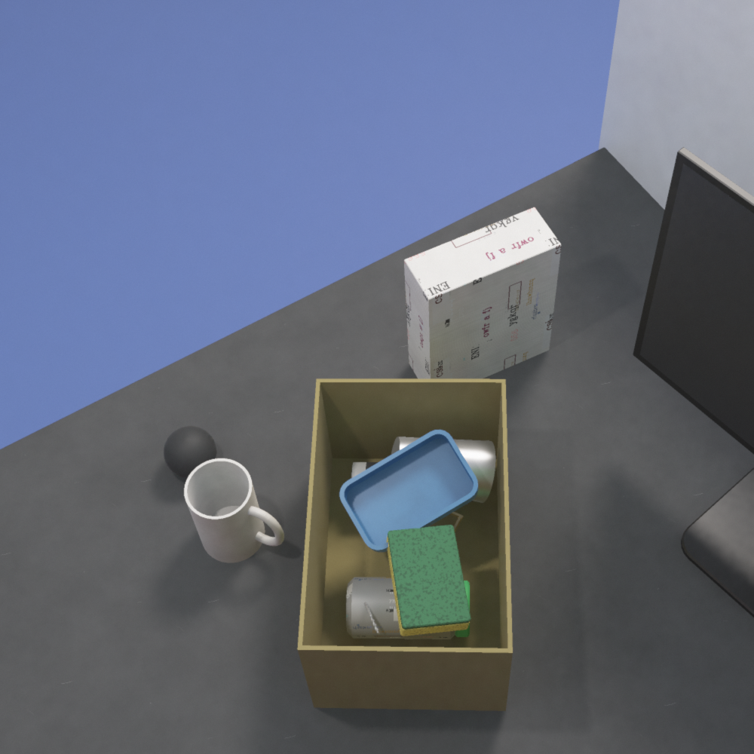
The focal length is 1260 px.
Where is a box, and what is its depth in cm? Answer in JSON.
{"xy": [482, 299], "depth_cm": 139.2}
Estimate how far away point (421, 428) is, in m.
1.414
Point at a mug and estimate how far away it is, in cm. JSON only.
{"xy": [222, 498], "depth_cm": 143.0}
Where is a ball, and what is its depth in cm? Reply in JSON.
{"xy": [188, 449], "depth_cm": 143.1}
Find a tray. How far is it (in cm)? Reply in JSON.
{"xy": [409, 488], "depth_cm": 132.4}
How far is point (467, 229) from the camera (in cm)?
165.8
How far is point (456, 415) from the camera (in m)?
1.388
